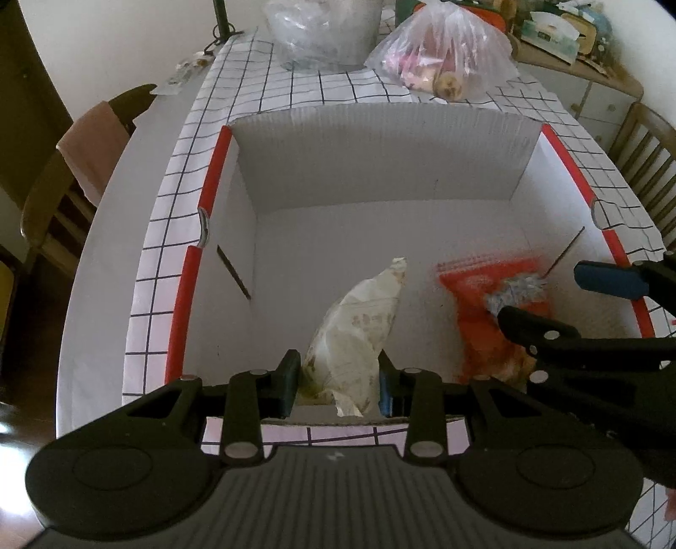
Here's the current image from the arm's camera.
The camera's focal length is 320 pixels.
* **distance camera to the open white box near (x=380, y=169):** 27 cm
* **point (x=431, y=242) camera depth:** 28 cm
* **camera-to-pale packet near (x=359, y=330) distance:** 13 cm
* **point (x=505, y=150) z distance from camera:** 24 cm
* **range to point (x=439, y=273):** 26 cm
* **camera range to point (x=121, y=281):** 28 cm
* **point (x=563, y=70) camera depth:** 50 cm
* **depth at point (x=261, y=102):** 42 cm
